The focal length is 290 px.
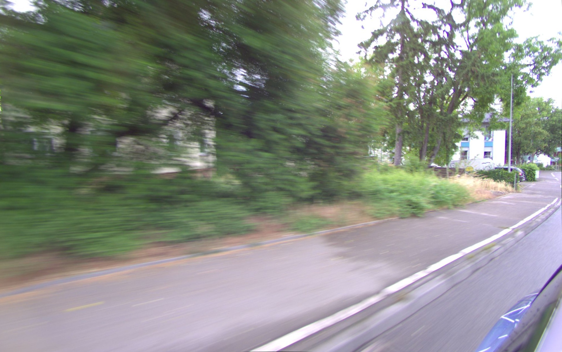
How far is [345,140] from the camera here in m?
7.04

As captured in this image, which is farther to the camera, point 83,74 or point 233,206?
point 233,206

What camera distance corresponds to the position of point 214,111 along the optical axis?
590 centimetres

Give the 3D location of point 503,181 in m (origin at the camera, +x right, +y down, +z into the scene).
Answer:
(15.69, 0.60, 20.18)

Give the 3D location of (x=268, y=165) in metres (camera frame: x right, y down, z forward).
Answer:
(-0.18, -0.13, 5.83)

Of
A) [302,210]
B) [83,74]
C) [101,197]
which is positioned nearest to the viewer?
[83,74]

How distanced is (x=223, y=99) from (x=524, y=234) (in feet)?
24.1

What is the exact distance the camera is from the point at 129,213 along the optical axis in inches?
190

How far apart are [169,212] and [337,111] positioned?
4275 millimetres

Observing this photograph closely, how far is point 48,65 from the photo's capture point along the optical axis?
288 cm

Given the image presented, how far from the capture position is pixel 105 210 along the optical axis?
402 centimetres

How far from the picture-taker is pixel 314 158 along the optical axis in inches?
295

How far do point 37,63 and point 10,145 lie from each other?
49.9 inches

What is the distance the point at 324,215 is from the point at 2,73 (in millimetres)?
5518

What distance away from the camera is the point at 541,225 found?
8265 millimetres

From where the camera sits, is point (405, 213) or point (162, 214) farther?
point (405, 213)

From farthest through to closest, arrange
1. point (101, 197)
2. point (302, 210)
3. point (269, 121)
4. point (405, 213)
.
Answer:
point (405, 213), point (302, 210), point (269, 121), point (101, 197)

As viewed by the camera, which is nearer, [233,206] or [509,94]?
[233,206]

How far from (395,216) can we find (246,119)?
15.9 ft

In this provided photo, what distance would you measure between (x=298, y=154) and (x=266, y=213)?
88.7 inches

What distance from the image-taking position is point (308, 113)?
6.60m

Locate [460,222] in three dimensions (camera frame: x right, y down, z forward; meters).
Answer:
(4.83, 1.26, 7.65)

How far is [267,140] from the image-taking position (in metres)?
5.70
